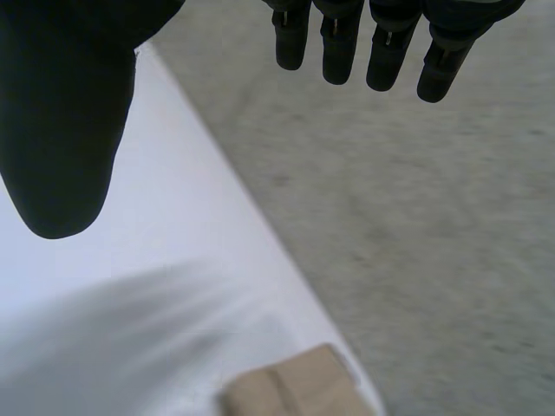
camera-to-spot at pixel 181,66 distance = 739 mm.
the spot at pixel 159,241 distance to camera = 354 mm.
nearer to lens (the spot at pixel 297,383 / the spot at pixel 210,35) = The spot at pixel 297,383.
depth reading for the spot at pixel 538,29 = 512 mm.
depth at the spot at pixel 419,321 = 571 mm.
